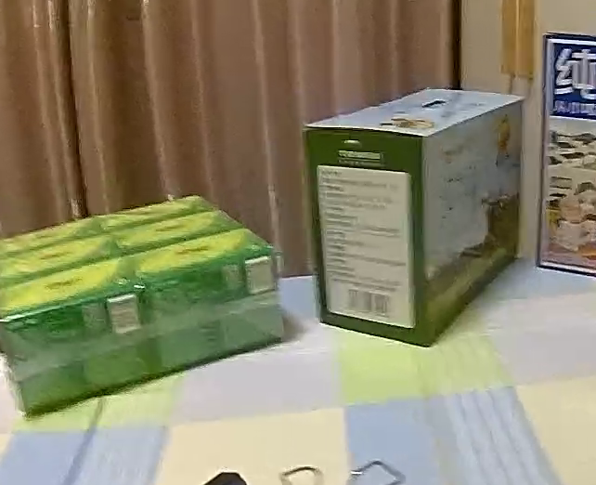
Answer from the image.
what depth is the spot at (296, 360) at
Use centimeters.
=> roughly 64cm
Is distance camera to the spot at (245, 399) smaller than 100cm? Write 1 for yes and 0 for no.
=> 1
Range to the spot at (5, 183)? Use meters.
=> roughly 1.60m
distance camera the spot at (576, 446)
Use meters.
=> roughly 0.48m
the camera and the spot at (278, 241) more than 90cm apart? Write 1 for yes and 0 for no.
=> 1
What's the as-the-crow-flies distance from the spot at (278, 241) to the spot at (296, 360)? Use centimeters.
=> roughly 103cm
